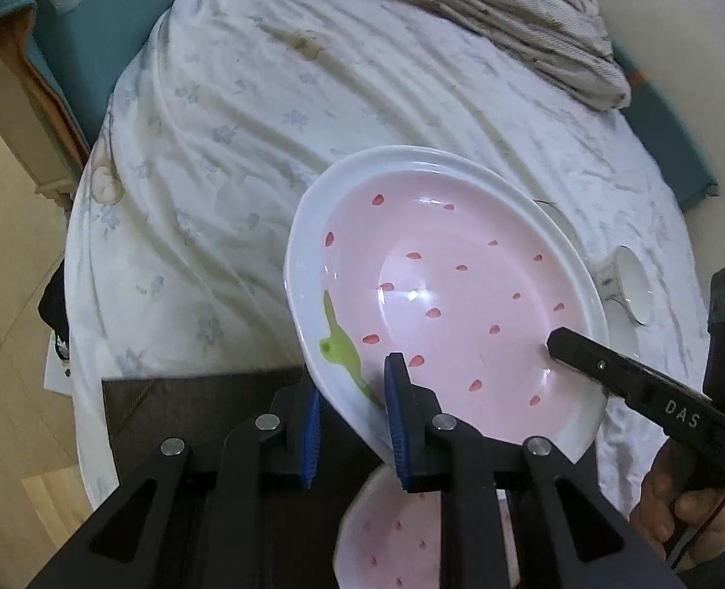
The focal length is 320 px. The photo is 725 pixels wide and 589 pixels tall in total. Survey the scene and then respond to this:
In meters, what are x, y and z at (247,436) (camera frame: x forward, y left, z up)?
(0.072, 0.029, -0.037)

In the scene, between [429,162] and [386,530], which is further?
[386,530]

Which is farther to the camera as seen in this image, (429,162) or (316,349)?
(429,162)

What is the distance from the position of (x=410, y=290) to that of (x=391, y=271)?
0.013m

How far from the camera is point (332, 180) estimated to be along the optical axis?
13.9 centimetres

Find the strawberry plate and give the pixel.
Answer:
(455, 292)

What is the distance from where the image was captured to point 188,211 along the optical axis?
0.230 m

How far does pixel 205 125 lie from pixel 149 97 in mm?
84

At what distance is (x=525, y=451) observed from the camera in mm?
66

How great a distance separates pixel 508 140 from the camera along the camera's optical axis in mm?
376

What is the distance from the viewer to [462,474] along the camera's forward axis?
59mm

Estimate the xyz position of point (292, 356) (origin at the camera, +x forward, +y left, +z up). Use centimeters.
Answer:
(22.9, 5.2, -4.6)

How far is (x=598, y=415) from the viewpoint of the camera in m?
0.134

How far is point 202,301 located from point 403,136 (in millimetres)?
273

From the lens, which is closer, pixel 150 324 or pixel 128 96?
pixel 150 324

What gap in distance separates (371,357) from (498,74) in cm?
60.2

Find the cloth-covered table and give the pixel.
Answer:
(229, 169)

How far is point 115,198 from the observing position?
20.5cm

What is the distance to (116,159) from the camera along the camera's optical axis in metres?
0.206
